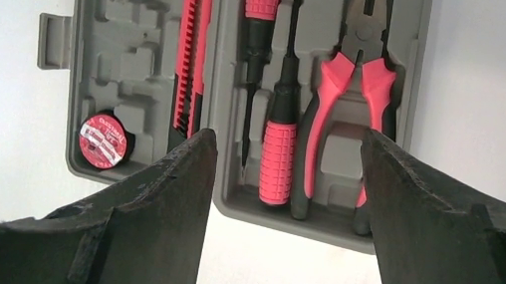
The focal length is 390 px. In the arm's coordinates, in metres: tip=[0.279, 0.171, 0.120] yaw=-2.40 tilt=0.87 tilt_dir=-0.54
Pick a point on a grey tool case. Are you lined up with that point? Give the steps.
Grey tool case: pixel (116, 45)
Where the gripper would land if lowered straight down: (341, 107)
Error right in the image ≈ -0.175 m
Error up in the image ≈ 0.042 m
Image right, in the arm's axes = (cos(yaw), sin(yaw)) = (cos(-2.40), sin(-2.40)) = (-0.737, -0.675)
Image up, in the arm's axes = (-sin(yaw), cos(yaw)) = (0.675, -0.737)
Move = error right × image right + error up × image up = -0.175 × (-0.737, -0.675) + 0.042 × (0.675, -0.737) = (0.157, 0.087) m
Target = tip + move = (0.279, 0.171) + (0.157, 0.087) = (0.436, 0.258) m
Distance to move = √(0.157² + 0.087²) = 0.179 m
Lined up (within 0.02 m)? 0.179 ≥ 0.02, so no
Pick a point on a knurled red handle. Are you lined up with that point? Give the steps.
Knurled red handle: pixel (277, 154)
Where the gripper would land if lowered straight down: (341, 107)
Error right in the image ≈ -0.038 m
Error up in the image ≈ -0.029 m
Image right, in the arm's axes = (cos(yaw), sin(yaw)) = (cos(-2.40), sin(-2.40)) = (-0.737, -0.675)
Image up, in the arm's axes = (-sin(yaw), cos(yaw)) = (0.675, -0.737)
Move = error right × image right + error up × image up = -0.038 × (-0.737, -0.675) + (-0.029) × (0.675, -0.737) = (0.008, 0.047) m
Target = tip + move = (0.279, 0.171) + (0.008, 0.047) = (0.287, 0.218) m
Distance to move = √(0.008² + 0.047²) = 0.048 m
Lined up (within 0.02 m)? 0.048 ≥ 0.02, so no
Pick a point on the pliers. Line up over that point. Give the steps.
Pliers: pixel (362, 47)
Where the gripper would land if lowered straight down: (341, 107)
Error right in the image ≈ 0.014 m
Error up in the image ≈ 0.037 m
Image right, in the arm's axes = (cos(yaw), sin(yaw)) = (cos(-2.40), sin(-2.40)) = (-0.737, -0.675)
Image up, in the arm's axes = (-sin(yaw), cos(yaw)) = (0.675, -0.737)
Move = error right × image right + error up × image up = 0.014 × (-0.737, -0.675) + 0.037 × (0.675, -0.737) = (0.015, -0.037) m
Target = tip + move = (0.279, 0.171) + (0.015, -0.037) = (0.294, 0.134) m
Distance to move = √(0.015² + (-0.037)²) = 0.040 m
Lined up to begin with (within 0.02 m)? 0.040 ≥ 0.02, so no
